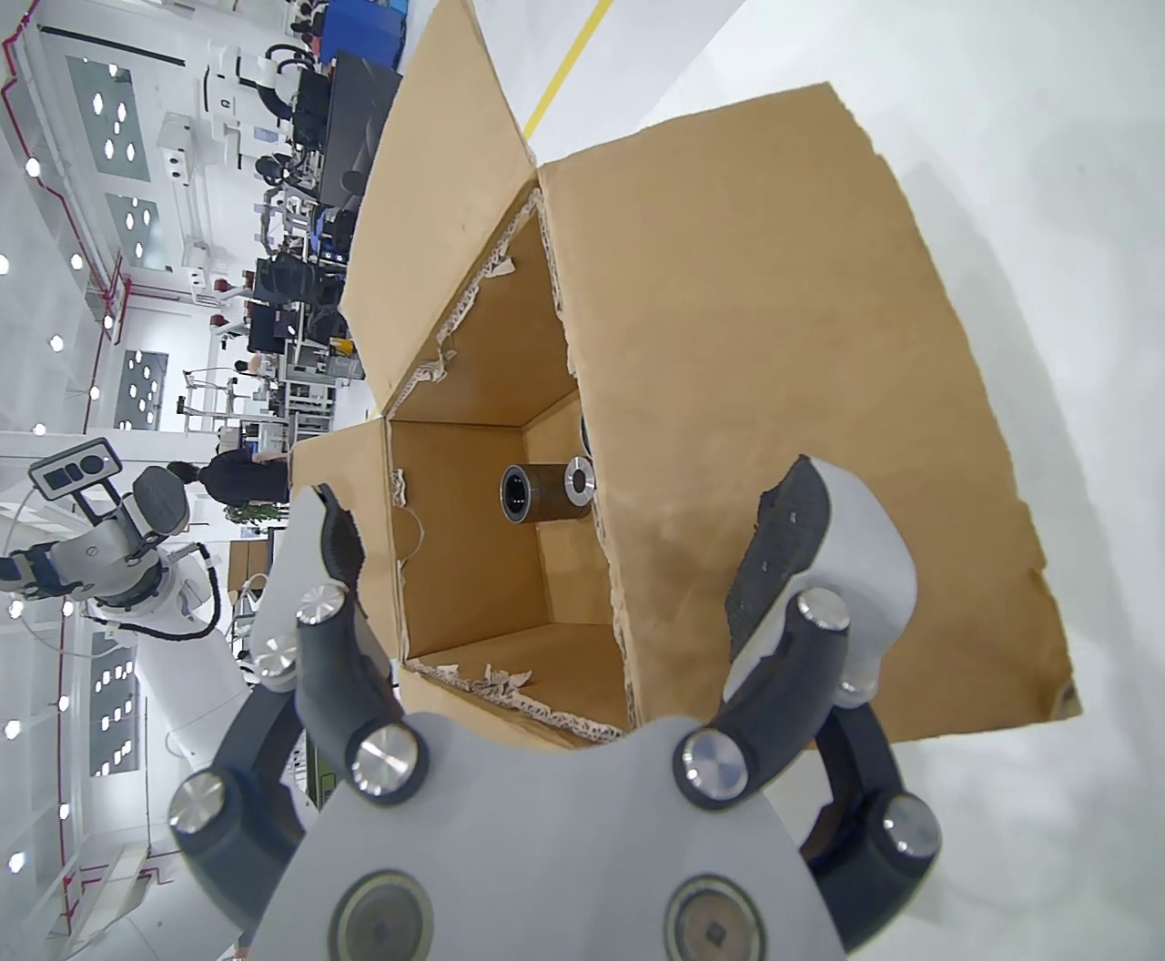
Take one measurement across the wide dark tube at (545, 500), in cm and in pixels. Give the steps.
Physical size ≈ 4.9 cm
Edges: (545, 464), (545, 520)
Size in the image = 520 − 464 = 56 px
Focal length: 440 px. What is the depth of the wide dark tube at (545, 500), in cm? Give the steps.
Distance = focal length × physical size ÷ size in the image = 440 × 4.9 ÷ 56 = 38.5 cm
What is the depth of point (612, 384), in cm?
15.8
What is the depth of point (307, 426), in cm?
539.3
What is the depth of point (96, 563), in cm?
34.2
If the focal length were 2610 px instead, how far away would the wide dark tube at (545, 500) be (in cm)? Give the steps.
Distance = focal length × physical size ÷ size in the image = 2610 × 4.9 ÷ 56 = 228.4 cm
